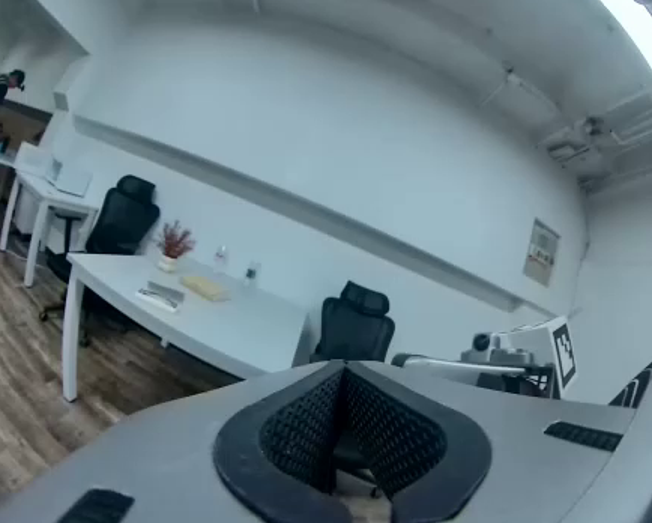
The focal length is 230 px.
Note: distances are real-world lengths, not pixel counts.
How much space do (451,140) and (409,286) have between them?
4.051 feet

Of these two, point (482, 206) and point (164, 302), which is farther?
point (482, 206)

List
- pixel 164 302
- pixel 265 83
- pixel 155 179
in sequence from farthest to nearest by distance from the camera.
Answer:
pixel 155 179
pixel 265 83
pixel 164 302

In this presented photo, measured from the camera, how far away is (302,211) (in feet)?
5.438

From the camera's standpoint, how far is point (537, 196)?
158.5cm

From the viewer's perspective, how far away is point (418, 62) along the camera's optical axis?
1.512 m

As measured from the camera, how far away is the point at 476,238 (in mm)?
1560

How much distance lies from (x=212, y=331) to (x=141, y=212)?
144.9cm

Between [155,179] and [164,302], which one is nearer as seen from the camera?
[164,302]

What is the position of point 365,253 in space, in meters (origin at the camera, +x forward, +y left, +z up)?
(1.678, -0.297, 0.061)

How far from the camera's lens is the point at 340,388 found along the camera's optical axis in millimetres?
100

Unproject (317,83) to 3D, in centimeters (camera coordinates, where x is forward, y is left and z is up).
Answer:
(149.1, 8.0, 139.0)

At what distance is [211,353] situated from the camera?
0.650m

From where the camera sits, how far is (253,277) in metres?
1.611

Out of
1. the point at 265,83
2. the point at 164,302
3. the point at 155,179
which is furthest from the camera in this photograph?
the point at 155,179

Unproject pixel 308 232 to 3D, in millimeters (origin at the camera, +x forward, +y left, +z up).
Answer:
(1660, 128, 216)

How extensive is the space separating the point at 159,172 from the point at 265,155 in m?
0.970

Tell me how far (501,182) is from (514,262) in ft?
2.280

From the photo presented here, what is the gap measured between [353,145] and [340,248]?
2.520 feet

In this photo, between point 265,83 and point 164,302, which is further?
point 265,83

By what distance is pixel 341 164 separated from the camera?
1.510 metres

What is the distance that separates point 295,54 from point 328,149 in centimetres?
96.4

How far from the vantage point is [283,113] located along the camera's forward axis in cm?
148.9
